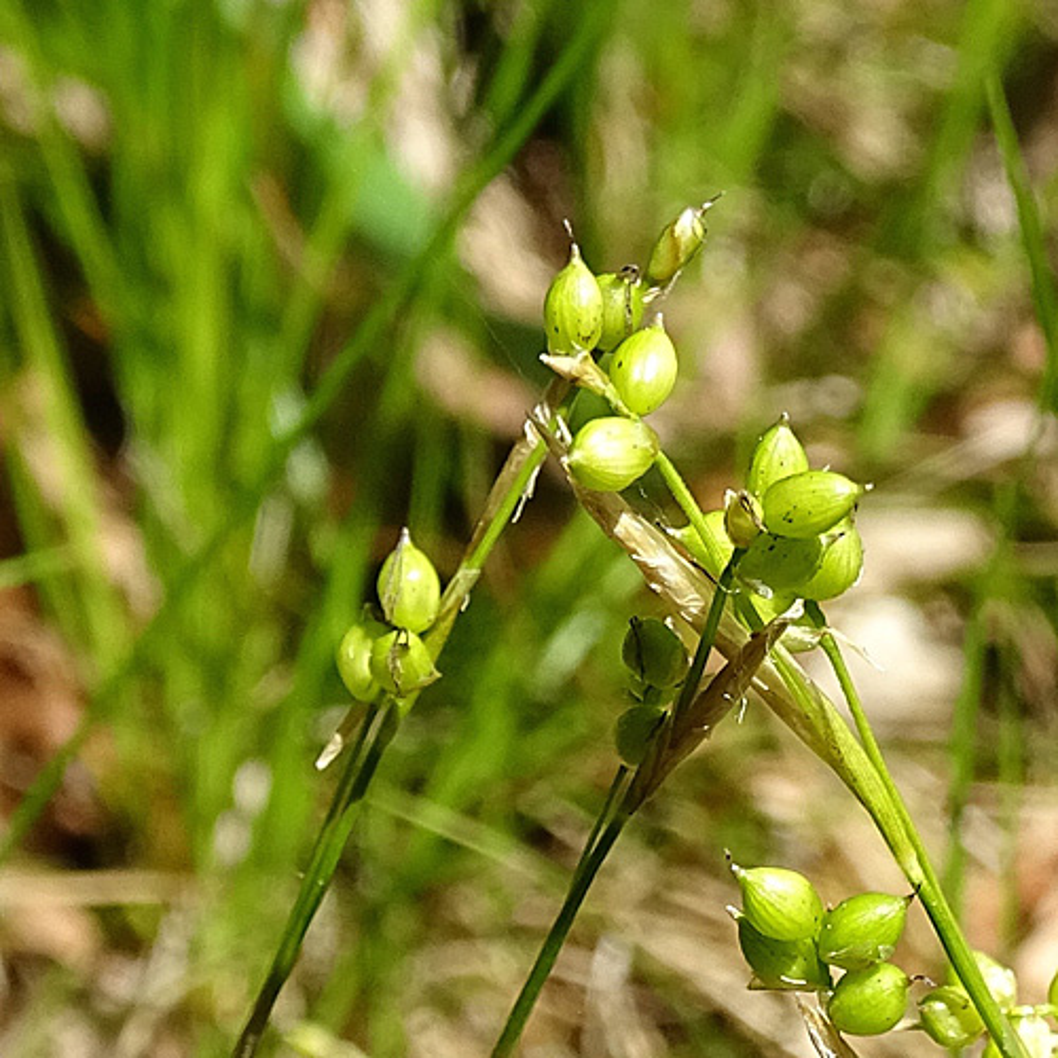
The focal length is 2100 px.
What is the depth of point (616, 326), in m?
0.07
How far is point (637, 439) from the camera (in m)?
0.07
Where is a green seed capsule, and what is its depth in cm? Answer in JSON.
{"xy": [574, 307], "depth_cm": 7.2}
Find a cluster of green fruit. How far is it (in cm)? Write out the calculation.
Position in the image: (618, 354)
Endpoints: (597, 489), (684, 210)
Apparent size = sqrt((684 - 597)^2 + (489 - 210)^2) = 292 px
True size: about 1.0 cm
Distance = focal length * true size / apparent size = 2100 * 1.0 / 292 = 7.2 cm
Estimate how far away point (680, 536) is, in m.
0.07
